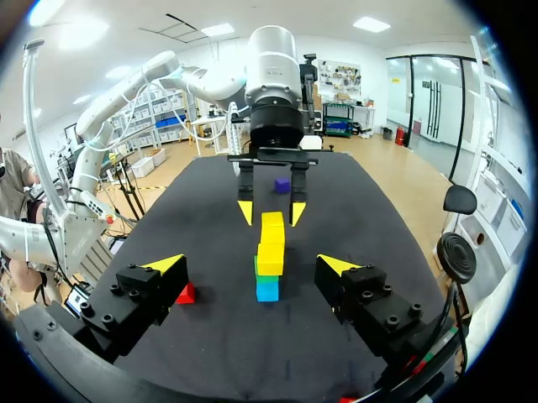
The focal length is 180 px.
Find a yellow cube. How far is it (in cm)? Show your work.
Location: (270, 252)
Edge pixels: (257, 259), (283, 259)
Size in pixels = 283 − 257 = 26 px
Real size ≈ 3.0 cm
Depth = focal length × real size ÷ size in pixels = 180 × 3.0 ÷ 26 = 20.8 cm
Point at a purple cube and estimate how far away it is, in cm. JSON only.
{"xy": [282, 186], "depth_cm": 45.7}
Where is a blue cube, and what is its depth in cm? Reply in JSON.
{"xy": [266, 290], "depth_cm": 22.0}
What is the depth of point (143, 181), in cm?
242.3
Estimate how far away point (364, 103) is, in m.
3.549
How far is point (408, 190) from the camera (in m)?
1.675
